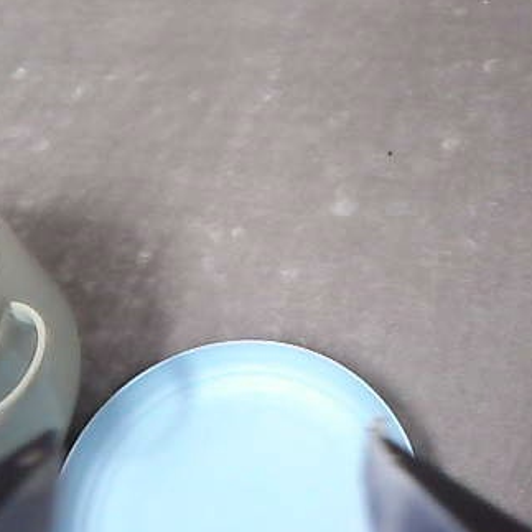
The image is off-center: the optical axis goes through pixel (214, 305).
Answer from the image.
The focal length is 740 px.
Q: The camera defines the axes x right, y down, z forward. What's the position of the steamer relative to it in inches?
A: (-3.9, 1.3, 14.6)
